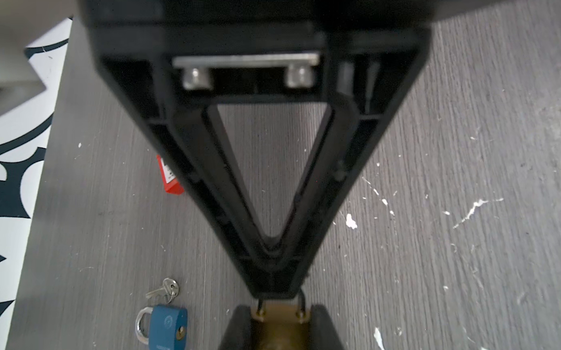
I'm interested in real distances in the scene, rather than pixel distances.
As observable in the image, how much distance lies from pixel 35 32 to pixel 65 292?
0.401 metres

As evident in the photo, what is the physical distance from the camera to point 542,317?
0.152 metres

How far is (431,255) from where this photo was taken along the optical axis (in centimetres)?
18.1

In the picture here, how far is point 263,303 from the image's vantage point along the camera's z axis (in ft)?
0.313

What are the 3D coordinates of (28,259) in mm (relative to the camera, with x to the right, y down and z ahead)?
(-391, 123, 422)

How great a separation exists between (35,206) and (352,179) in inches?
24.40

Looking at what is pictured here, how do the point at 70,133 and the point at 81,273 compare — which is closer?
the point at 81,273

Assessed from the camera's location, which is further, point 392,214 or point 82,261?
point 82,261

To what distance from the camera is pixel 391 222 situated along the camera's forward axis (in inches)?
7.69

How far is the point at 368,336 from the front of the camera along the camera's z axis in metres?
0.189

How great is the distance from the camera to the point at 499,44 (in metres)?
0.185

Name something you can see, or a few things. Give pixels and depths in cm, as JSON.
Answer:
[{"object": "bench", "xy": [468, 230], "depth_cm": 17.4}]

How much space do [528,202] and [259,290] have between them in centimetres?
17.3

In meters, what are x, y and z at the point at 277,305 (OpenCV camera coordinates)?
(-0.001, 0.043, 0.096)

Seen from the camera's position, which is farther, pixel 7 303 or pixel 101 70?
pixel 7 303

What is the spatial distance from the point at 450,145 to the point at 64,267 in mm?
475

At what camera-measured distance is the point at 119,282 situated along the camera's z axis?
316 mm

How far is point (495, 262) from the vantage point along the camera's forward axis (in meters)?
0.165
